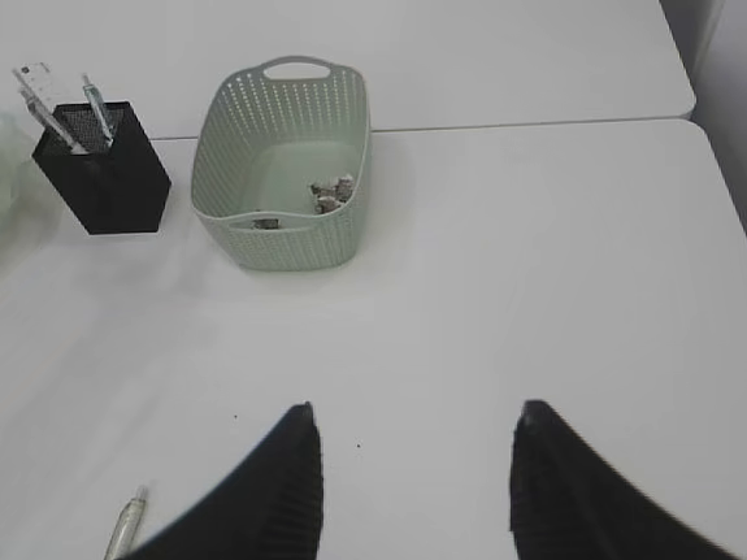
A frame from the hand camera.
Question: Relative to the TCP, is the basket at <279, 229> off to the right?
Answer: No

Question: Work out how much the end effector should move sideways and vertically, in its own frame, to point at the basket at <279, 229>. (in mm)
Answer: Left by 106 mm, down by 109 mm

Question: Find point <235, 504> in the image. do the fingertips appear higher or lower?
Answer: Higher

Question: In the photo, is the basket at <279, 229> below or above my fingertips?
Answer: Above

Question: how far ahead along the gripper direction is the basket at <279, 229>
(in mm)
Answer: 423 mm

